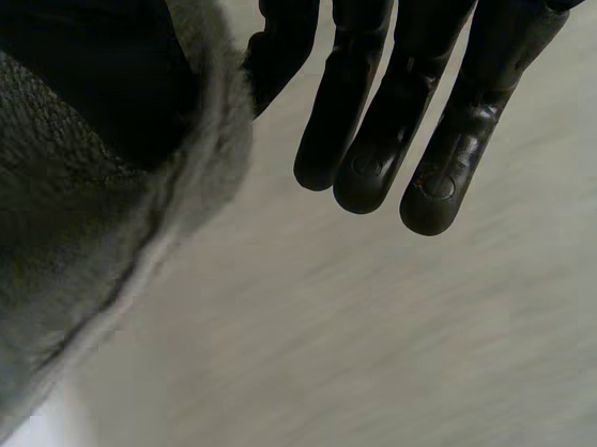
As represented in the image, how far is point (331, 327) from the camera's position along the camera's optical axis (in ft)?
1.834

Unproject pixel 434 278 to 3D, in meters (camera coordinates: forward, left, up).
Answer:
(0.572, -0.185, -0.075)

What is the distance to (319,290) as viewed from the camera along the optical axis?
1.844ft

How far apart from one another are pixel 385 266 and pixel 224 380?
0.260 meters

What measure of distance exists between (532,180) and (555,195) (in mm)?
40

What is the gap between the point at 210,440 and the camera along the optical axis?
540mm

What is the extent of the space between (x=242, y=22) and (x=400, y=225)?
35.5 cm

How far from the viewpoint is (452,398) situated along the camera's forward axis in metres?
0.560

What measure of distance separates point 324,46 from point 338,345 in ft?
1.349

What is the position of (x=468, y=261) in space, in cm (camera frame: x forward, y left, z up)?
(57.6, -23.3, -5.2)

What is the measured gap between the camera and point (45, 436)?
20.00 inches

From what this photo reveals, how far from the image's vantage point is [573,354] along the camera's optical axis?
57.2 cm

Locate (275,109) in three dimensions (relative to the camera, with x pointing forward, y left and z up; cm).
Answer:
(57.9, 3.1, 15.6)

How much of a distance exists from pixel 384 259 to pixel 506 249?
17.2cm

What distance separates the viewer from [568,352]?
1.877 ft

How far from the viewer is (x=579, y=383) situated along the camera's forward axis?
0.569 m

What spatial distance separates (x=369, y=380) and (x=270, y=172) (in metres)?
0.307

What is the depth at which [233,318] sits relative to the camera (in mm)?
553
